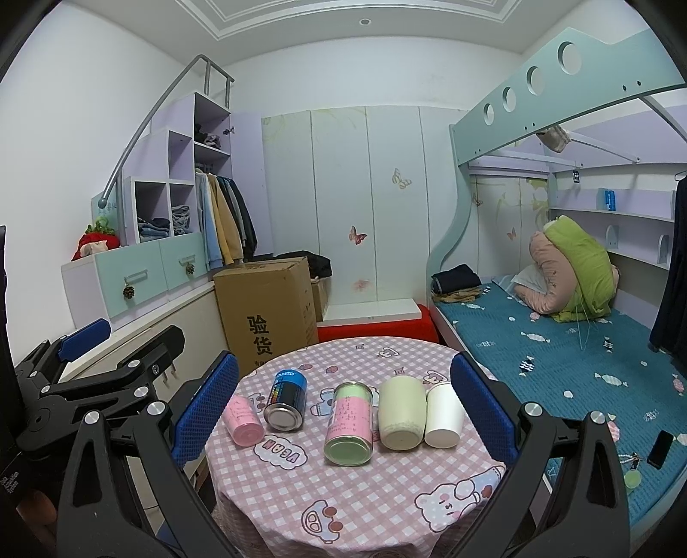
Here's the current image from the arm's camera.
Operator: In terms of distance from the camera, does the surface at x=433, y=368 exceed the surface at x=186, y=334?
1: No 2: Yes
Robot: 1
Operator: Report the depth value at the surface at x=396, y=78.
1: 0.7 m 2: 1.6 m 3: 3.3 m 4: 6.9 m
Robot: 2
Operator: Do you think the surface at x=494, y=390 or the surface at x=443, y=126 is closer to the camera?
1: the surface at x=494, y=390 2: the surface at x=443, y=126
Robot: 1
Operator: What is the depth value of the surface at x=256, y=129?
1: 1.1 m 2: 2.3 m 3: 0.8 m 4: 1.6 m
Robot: 4
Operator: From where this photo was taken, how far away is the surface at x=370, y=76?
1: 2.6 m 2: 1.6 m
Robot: 2
